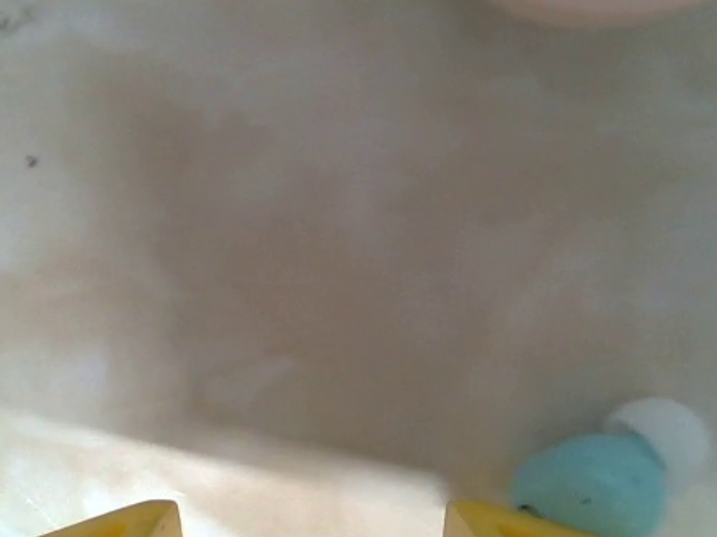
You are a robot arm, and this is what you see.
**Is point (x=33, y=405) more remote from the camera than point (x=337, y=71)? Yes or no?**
yes

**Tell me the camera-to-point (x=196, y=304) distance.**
10 cm

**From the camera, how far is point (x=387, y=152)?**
9 cm

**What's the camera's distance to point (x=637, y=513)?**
9 cm

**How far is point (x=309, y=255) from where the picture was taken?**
9 cm

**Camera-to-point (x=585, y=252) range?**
9 cm

